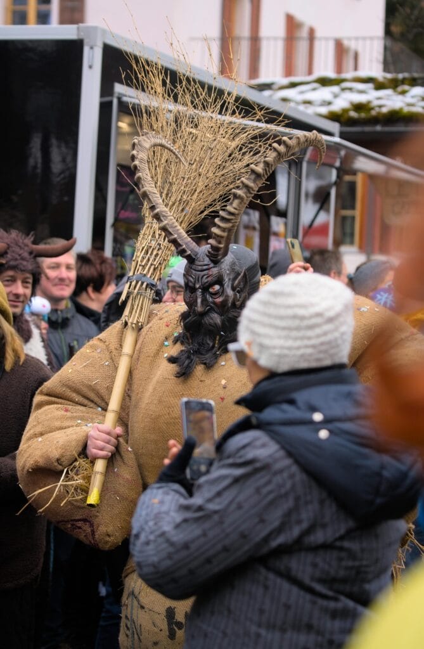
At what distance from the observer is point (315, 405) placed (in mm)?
1859

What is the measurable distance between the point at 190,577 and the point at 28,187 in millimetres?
4736

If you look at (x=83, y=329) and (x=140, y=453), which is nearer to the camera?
(x=140, y=453)

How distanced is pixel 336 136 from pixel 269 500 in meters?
7.57

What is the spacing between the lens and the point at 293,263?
322cm

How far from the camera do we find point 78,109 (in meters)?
6.05

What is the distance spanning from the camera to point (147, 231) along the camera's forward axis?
3.35m

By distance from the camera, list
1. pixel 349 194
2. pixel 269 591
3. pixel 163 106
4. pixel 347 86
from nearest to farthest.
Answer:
1. pixel 269 591
2. pixel 163 106
3. pixel 347 86
4. pixel 349 194

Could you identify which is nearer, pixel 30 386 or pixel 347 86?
pixel 30 386

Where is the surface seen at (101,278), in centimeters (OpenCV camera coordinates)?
(-70, -29, 594)

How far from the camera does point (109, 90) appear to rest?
6.12 m

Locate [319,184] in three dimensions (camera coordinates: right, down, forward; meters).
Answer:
(1.12, -1.46, 9.69)

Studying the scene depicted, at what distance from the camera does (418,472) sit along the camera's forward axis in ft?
6.08

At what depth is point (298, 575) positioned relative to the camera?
184 cm

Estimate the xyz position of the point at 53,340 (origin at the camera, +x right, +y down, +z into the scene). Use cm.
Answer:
(-90, 9, 525)

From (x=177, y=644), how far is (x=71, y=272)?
306 centimetres

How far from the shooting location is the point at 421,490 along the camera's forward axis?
6.22 ft

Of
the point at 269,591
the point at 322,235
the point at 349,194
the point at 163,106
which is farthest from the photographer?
the point at 349,194

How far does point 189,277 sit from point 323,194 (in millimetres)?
7056

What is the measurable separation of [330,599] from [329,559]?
0.09 m

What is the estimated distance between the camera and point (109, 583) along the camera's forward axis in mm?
3900

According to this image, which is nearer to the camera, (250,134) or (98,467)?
(98,467)

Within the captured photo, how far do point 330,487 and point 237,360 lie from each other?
1.22ft
